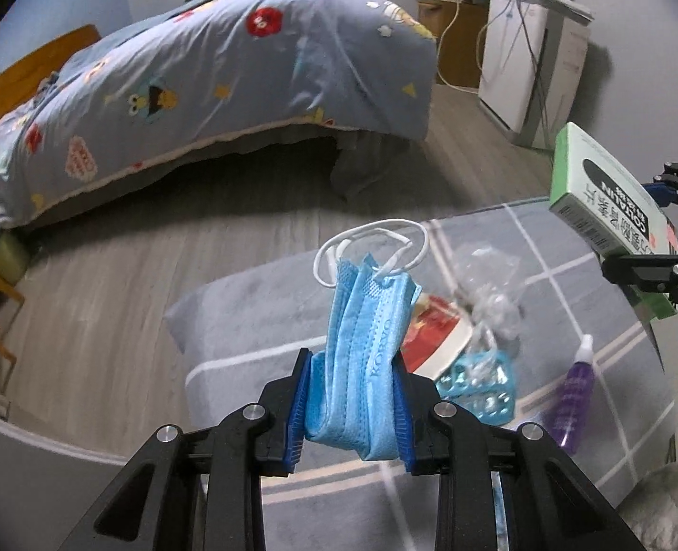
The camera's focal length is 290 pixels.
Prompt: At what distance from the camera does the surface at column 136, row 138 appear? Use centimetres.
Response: 56.0 centimetres

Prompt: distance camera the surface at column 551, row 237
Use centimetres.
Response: 31.1 centimetres

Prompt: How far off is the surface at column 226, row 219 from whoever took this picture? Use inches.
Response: 28.1 inches

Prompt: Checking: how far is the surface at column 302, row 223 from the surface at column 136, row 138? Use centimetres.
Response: 50.5 centimetres

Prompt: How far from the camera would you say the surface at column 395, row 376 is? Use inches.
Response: 3.8 inches

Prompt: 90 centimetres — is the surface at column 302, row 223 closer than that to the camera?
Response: yep

